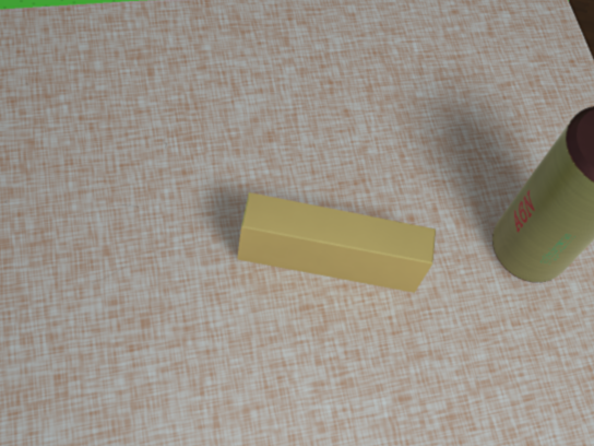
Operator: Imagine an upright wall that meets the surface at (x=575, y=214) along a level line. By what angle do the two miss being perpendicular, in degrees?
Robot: 90
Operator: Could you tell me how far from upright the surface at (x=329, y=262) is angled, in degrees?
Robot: 0
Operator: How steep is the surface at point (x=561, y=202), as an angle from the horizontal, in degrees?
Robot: 90
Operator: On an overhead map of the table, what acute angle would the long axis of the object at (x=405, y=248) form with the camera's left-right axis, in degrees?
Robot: 9
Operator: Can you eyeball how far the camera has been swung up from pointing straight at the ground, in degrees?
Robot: 27
